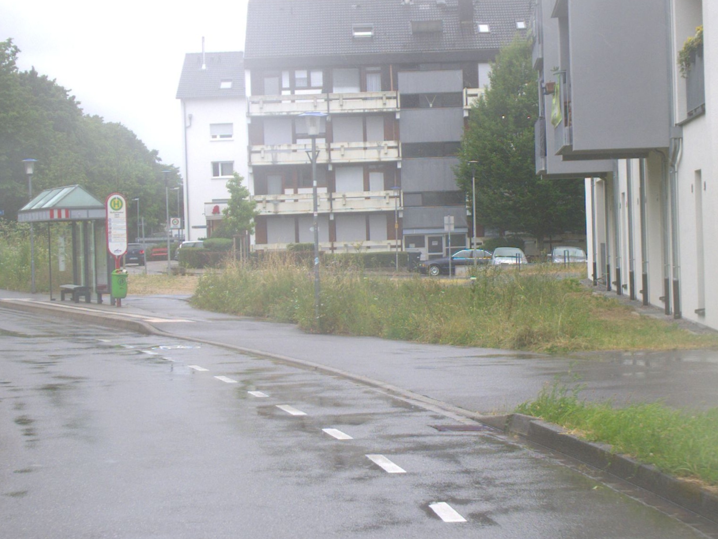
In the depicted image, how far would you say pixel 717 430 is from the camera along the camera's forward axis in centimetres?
1122

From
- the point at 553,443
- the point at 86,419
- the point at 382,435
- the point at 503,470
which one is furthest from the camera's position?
the point at 86,419

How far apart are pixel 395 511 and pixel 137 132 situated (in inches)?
1760

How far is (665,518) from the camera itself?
33.6ft

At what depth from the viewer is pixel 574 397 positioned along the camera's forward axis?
13148 mm

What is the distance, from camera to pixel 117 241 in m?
43.1

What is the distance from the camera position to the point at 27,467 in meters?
11.8

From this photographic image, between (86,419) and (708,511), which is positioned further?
(86,419)

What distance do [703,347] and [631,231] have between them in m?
19.3

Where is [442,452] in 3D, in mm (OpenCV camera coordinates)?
(615, 1333, 12037)

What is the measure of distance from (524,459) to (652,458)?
5.02 feet

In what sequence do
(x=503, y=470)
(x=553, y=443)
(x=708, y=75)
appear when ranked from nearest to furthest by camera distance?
(x=503, y=470) → (x=553, y=443) → (x=708, y=75)

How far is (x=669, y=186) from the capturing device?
1339 inches

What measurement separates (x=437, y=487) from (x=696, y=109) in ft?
66.9

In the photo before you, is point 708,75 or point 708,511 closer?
point 708,511

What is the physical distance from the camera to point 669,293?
114ft

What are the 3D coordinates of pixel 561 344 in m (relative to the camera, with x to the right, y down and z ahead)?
(2.89, 1.07, 23.42)

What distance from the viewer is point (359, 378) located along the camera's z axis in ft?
63.4

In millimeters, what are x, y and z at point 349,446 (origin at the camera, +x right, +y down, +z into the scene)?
(-75, 1361, 12668)

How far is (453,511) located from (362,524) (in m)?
0.76

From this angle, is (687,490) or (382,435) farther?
(382,435)

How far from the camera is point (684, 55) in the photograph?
98.5ft

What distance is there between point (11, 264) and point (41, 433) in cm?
4591
